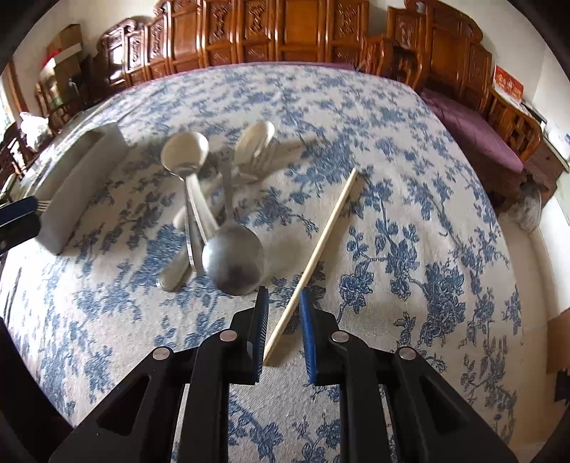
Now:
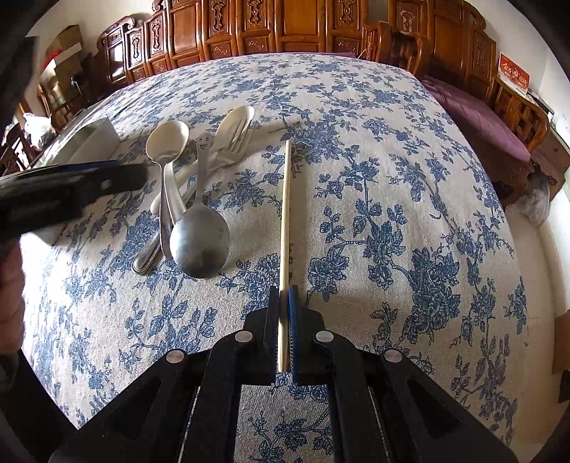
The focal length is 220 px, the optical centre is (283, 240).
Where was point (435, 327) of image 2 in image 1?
[446, 331]
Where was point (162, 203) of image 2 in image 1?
[190, 218]
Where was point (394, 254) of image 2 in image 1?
[410, 269]
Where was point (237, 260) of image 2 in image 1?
[272, 277]
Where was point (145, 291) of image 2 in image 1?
[175, 309]
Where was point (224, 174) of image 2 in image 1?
[249, 191]
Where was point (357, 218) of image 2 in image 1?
[378, 236]
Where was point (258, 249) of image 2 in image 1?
[291, 266]
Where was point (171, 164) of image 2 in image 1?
[195, 178]
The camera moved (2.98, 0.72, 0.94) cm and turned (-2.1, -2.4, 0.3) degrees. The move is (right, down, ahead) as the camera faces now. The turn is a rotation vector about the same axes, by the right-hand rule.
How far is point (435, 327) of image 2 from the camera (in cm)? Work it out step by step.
Same point in image 1: (446, 331)
Lens distortion: too large to triangulate
Depth ≈ 11.1 cm
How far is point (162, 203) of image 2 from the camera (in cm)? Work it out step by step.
Same point in image 1: (190, 218)
Lens distortion: too large to triangulate
Depth ≈ 15.7 cm
